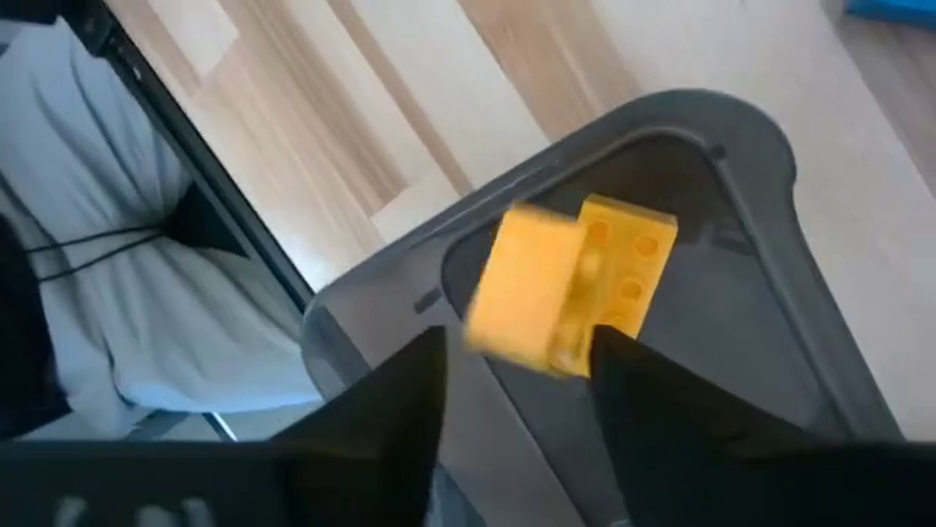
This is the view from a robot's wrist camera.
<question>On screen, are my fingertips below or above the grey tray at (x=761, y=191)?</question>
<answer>below</answer>
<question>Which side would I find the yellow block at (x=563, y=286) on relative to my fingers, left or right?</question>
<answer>right</answer>
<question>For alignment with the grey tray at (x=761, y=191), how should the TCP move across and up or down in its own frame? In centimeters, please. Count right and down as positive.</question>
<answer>9.0, -2.2</answer>
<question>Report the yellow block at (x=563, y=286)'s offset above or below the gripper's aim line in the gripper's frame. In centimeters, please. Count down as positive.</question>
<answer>-0.6</answer>
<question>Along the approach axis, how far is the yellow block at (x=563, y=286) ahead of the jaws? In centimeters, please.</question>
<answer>2.1</answer>
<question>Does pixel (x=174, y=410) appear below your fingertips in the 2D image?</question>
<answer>yes</answer>
